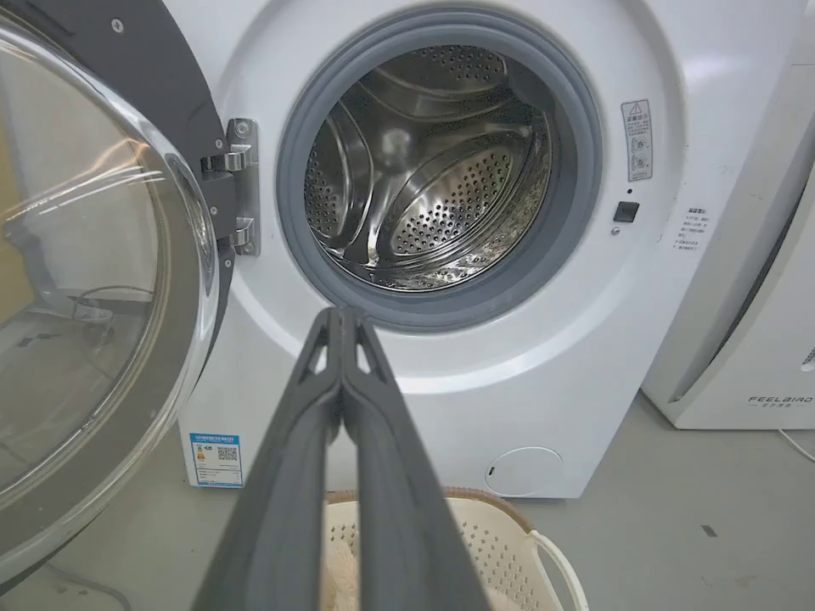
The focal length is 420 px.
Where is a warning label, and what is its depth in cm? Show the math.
Position in the image: (635, 109)
Edges: (635, 101), (642, 179)
Size in the image = √((642 - 635)² + (179 - 101)²) = 78 px
Real size ≈ 7.9 cm
Depth = focal length · real size / size in the image = 420 · 7.9 / 78 = 42.5 cm
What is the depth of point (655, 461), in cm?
74.4
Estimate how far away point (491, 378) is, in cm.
52.2
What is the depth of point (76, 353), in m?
0.30
